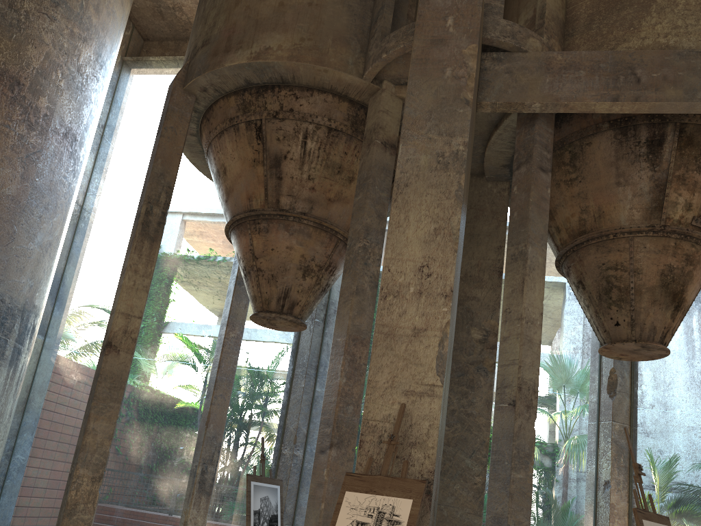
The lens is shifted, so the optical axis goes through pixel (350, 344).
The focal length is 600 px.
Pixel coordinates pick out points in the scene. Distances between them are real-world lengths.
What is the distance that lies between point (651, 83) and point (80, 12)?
8641 millimetres

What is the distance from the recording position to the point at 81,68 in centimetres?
986

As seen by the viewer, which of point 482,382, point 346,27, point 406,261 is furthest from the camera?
point 482,382

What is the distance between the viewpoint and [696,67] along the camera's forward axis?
6202 millimetres

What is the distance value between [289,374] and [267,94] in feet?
99.7

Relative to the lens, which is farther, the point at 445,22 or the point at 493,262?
the point at 493,262

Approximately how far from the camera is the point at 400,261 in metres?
5.22

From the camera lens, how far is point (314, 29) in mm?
7408

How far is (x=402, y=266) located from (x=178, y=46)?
1231 cm

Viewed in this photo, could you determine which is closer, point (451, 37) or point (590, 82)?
point (451, 37)

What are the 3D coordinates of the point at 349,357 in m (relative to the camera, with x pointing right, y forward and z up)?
(-0.01, 6.60, -0.15)

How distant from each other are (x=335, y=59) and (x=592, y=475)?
35337 millimetres

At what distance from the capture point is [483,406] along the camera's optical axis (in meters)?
8.25

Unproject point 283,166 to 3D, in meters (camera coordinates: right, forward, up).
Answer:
(-0.88, 7.89, 2.34)

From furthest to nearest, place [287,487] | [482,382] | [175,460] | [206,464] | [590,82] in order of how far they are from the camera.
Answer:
[175,460] → [287,487] → [206,464] → [482,382] → [590,82]

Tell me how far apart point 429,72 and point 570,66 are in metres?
1.82

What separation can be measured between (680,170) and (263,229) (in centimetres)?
512

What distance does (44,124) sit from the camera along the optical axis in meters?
9.13

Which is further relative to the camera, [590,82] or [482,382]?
[482,382]

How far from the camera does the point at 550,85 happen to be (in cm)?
645

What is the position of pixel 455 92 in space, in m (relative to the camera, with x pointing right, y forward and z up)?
(0.98, 5.61, 2.34)

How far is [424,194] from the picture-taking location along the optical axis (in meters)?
5.37

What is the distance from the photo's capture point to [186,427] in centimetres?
4050
